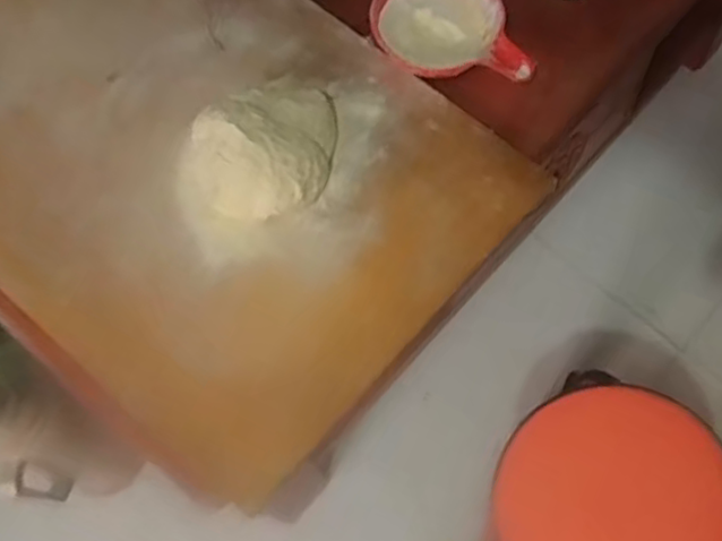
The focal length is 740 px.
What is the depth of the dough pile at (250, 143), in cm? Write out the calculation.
Endpoints: (182, 152), (336, 152)
Actual size ≈ 17.3 cm
Size in the image = 336 − 182 = 154 px
Depth = focal length × actual size / size in the image = 740 × 17.3 / 154 = 83.1 cm
